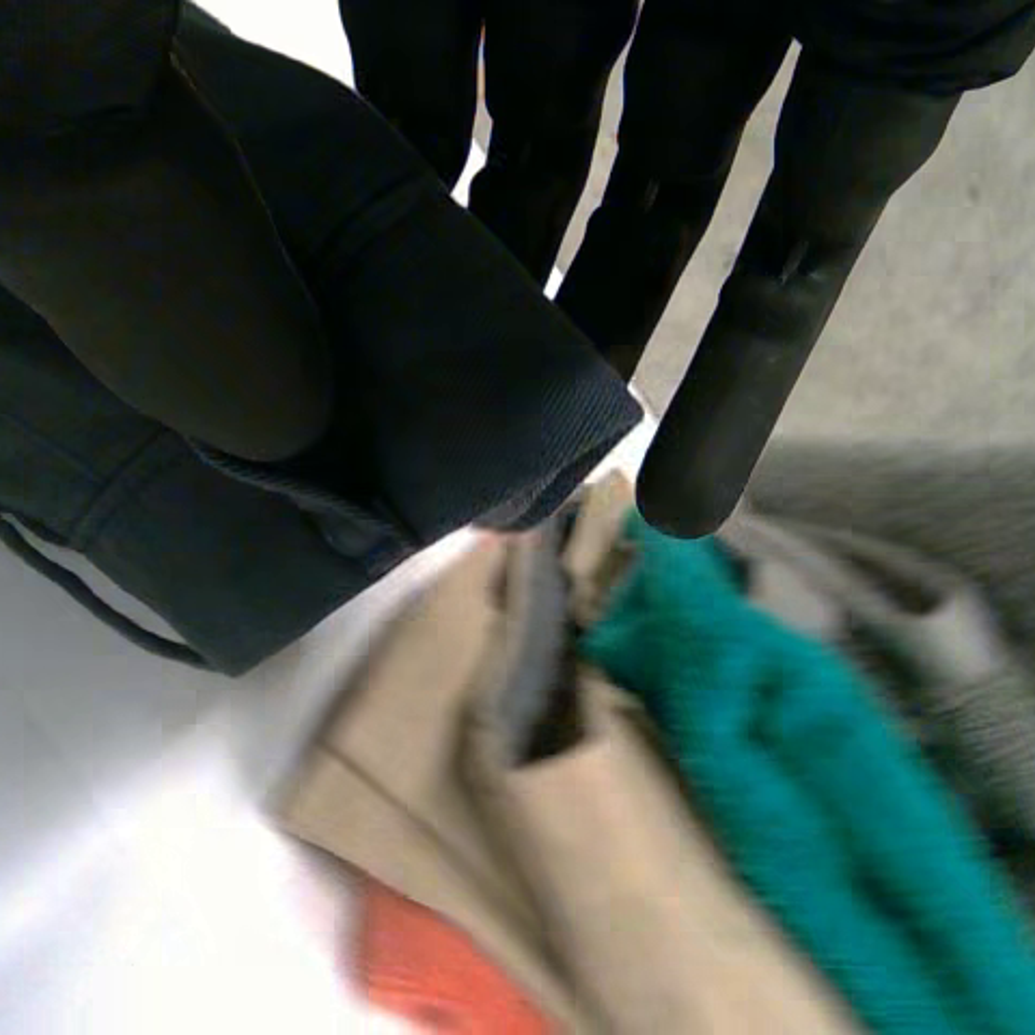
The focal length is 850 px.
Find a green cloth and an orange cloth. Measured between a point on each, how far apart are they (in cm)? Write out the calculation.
Green cloth: at (829, 809), depth ≈ 18.1 cm
Orange cloth: at (425, 971), depth ≈ 20.4 cm
Difference across the image ≈ 9.9 cm
Depth difference = 20.4 − 18.1 = 2.3 cm
Distance = √(difference across the image² + depth difference²) = √(9.9² + 2.3²) = 10.2 cm
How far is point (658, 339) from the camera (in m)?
0.64
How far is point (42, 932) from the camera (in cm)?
16.7
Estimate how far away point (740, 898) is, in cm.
17.7
